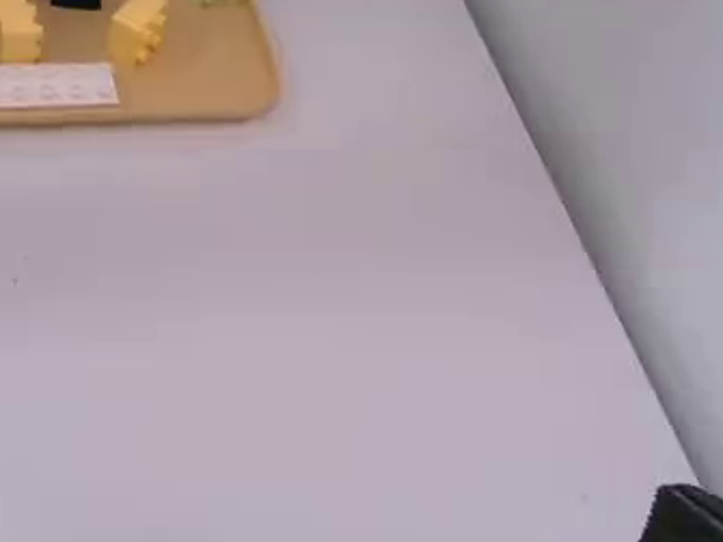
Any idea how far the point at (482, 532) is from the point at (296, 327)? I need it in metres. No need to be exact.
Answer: Somewhere around 0.14 metres.
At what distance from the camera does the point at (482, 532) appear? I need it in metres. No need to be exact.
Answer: The camera is 0.43 metres from the point at (482, 532).
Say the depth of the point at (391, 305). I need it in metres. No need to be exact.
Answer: The camera is 0.48 metres from the point at (391, 305).
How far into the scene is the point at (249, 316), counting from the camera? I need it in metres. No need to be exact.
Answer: That's 0.44 metres.
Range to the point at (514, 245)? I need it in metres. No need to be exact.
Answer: It's about 0.54 metres away.
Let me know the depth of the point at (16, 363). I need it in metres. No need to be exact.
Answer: About 0.38 metres from the camera.
